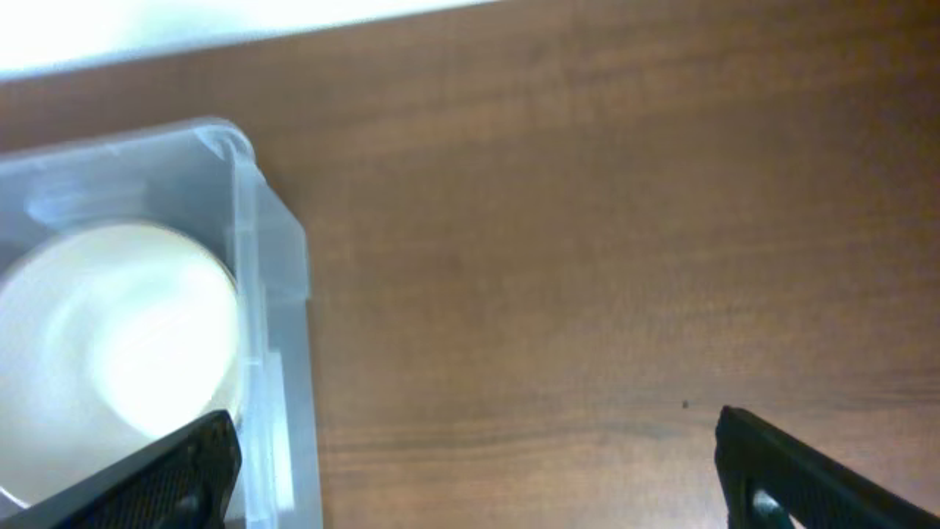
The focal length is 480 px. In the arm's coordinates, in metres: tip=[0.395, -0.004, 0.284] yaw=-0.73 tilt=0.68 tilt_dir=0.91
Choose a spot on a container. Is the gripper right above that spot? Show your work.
Container: at (174, 177)
Going straight down, the gripper lands at: (489, 399)
Error right in the picture ≈ -0.218 m
Error up in the picture ≈ 0.150 m
Picture right, in the arm's axes = (cos(yaw), sin(yaw)) = (cos(-0.73), sin(-0.73)) = (0.745, -0.667)
Picture up, in the arm's axes = (-sin(yaw), cos(yaw)) = (0.667, 0.745)
Move = error right × picture right + error up × picture up = -0.218 × (0.745, -0.667) + 0.150 × (0.667, 0.745) = (-0.062, 0.257) m
Target = tip + move = (0.395, -0.004) + (-0.062, 0.257) = (0.333, 0.253) m
Length of the move = √((-0.062)² + 0.257²) = 0.264 m
Lined up (within 0.02 m)? 0.264 ≥ 0.02, so no
